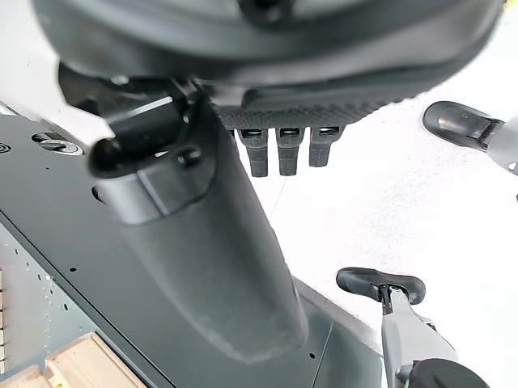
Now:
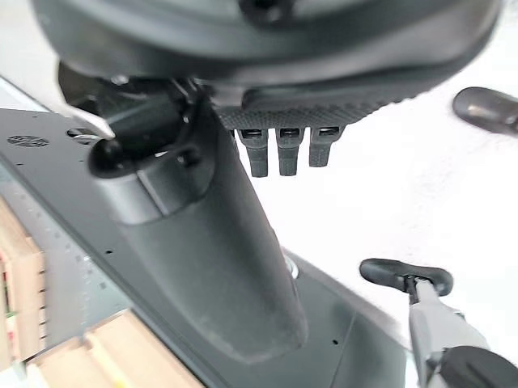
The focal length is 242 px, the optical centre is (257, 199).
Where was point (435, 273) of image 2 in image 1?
[408, 281]
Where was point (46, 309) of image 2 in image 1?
[5, 330]
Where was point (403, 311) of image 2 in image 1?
[377, 320]
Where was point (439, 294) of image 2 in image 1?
[411, 303]
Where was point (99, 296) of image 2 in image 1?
[62, 317]
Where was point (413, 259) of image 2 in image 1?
[387, 267]
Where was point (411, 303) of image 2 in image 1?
[385, 313]
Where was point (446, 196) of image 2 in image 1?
[417, 206]
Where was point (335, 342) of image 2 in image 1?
[312, 355]
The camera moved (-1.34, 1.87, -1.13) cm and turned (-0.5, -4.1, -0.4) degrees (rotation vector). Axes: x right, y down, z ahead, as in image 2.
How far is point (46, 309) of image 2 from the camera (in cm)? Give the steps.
In image 1: (5, 330)
Lens distortion: too large to triangulate
Estimated depth ≈ 63.5 cm
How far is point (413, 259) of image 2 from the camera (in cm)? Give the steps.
In image 1: (387, 267)
Lens distortion: small
Corrected for the turn = (387, 267) rotated by (0.5, 4.1, 0.4) degrees = (409, 269)
Parallax in y = 269 - 259 = 10 px
Pixels from centre = 269 - 199 = 70 px
Depth = (focal length * move down - pixels from centre * move ahead) / parallax = (242 * 1.87 - 70 * (-1.13)) / 10 = (452.54 - (-79.1)) / 10 = 531.64 / 10 = 53.2 cm
